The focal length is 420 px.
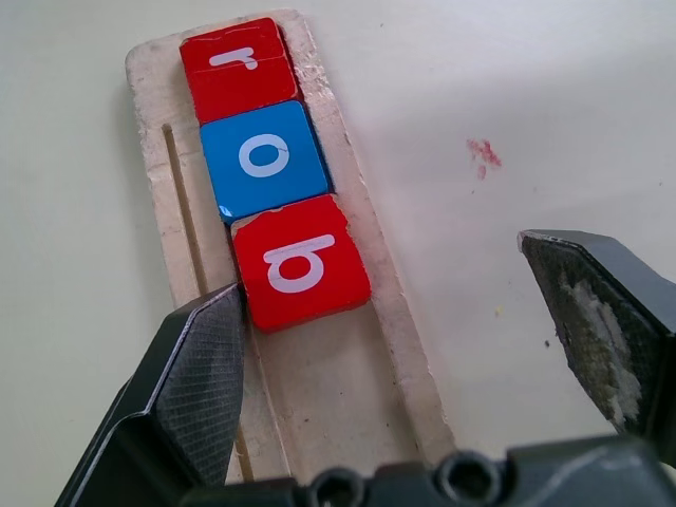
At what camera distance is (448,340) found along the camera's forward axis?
0.114 m

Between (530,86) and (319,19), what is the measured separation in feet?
0.244

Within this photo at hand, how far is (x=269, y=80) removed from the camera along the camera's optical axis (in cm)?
12.2

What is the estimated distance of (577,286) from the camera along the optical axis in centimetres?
7.8

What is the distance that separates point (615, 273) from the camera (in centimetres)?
6.9

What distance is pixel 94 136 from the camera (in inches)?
4.87

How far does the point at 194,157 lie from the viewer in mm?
120

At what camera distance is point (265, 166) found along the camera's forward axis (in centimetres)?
11.5

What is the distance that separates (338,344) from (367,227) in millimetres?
34

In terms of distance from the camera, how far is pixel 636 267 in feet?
0.229

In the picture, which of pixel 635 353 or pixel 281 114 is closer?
pixel 635 353

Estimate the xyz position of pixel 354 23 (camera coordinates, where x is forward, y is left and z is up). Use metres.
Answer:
(0.139, -0.007, 0.077)

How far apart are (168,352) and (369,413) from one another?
5.8 cm

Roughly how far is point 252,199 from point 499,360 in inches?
3.15

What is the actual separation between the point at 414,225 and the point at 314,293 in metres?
0.037

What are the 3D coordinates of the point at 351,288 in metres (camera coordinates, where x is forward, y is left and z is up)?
(0.108, -0.005, -0.009)

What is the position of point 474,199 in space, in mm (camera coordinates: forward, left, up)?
(127, -43, 17)

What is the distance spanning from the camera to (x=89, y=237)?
116 millimetres

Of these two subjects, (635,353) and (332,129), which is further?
(332,129)

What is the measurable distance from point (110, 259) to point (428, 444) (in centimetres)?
9.9

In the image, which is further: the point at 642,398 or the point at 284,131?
the point at 284,131
